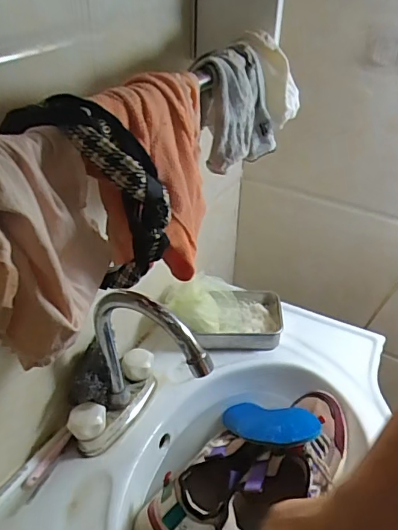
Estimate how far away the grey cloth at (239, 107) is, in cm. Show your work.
Edge pixels: (229, 44), (250, 161)
Physical size ≈ 12.8 cm
Apparent size = √((250 − 229)² + (161 − 44)²) = 119 px
Focal length ≈ 470 px
Distance = focal length × physical size / apparent size = 470 × 12.8 / 119 = 50.6 cm
